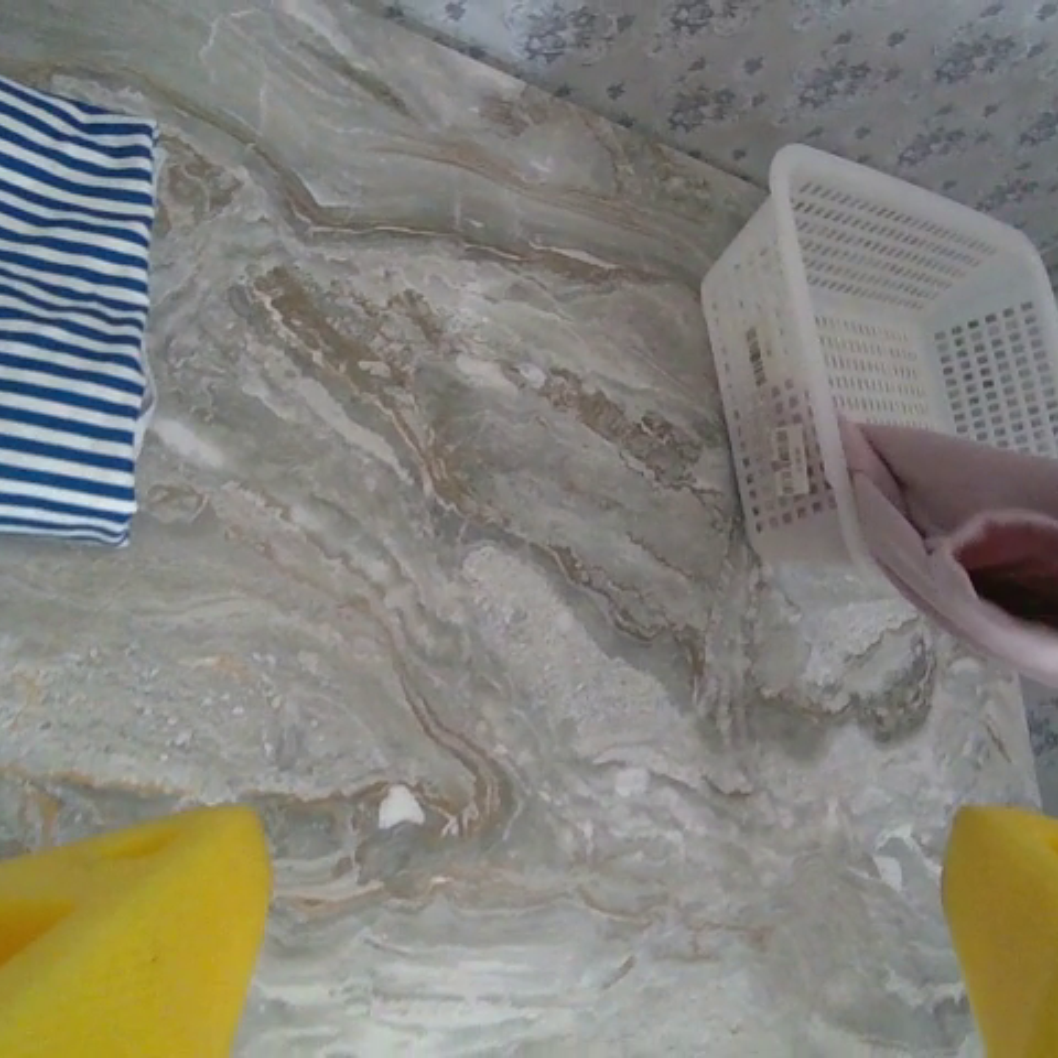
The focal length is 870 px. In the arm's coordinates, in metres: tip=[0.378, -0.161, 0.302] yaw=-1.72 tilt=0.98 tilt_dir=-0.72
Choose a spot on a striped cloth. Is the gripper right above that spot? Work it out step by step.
Striped cloth: at (16, 208)
Spot straight below the gripper: (108, 828)
Gap right in the picture ≈ -0.071 m
Gap up in the picture ≈ 0.211 m
Picture right, in the arm's axes = (cos(yaw), sin(yaw)) = (cos(-1.72), sin(-1.72)) = (-0.149, -0.989)
Picture up, in the arm's axes = (-sin(yaw), cos(yaw)) = (0.989, -0.149)
Move = gap right × picture right + gap up × picture up = -0.071 × (-0.149, -0.989) + 0.211 × (0.989, -0.149) = (0.219, 0.039) m
Target = tip + move = (0.378, -0.161) + (0.219, 0.039) = (0.597, -0.122) m
Distance to move = √(0.219² + 0.039²) = 0.222 m
Lined up (within 0.02 m)? 0.222 ≥ 0.02, so no
